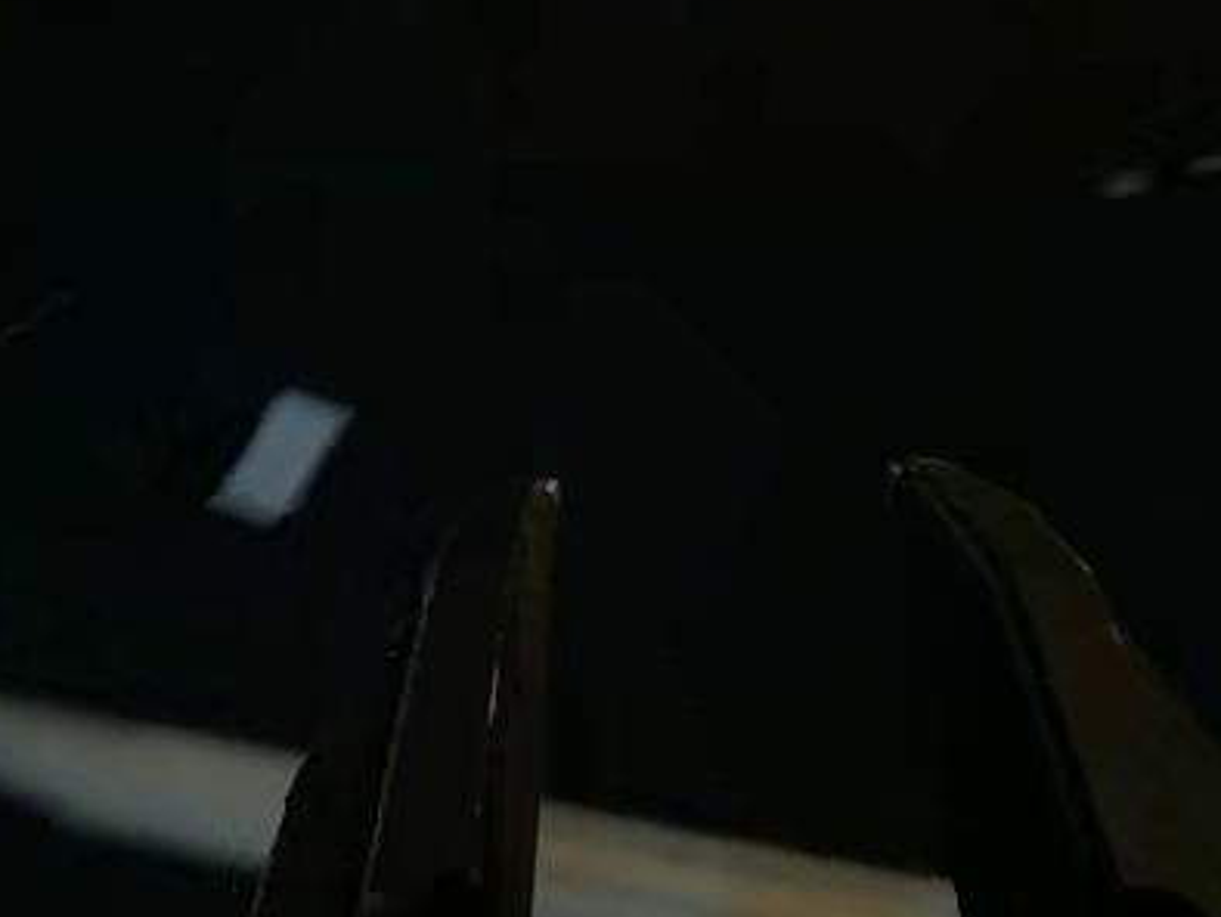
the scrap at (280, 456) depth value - 33.4 in.
